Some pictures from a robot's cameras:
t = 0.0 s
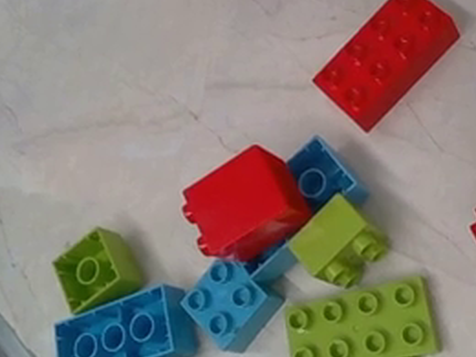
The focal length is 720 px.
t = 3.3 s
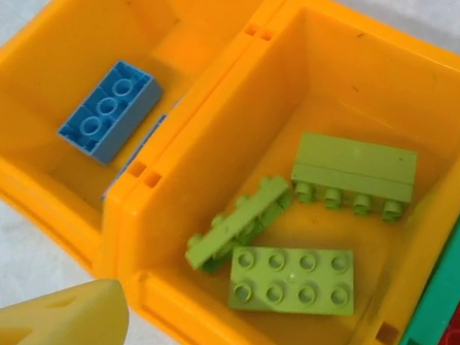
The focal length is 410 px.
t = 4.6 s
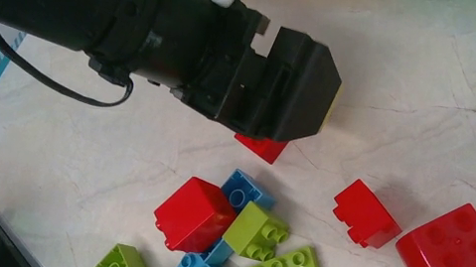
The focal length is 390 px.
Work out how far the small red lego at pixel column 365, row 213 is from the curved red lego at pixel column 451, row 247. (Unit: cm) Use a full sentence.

The distance of the small red lego at pixel column 365, row 213 from the curved red lego at pixel column 451, row 247 is about 4.7cm.

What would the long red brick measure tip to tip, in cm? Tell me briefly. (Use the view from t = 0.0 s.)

End to end, the long red brick spans about 6.4cm.

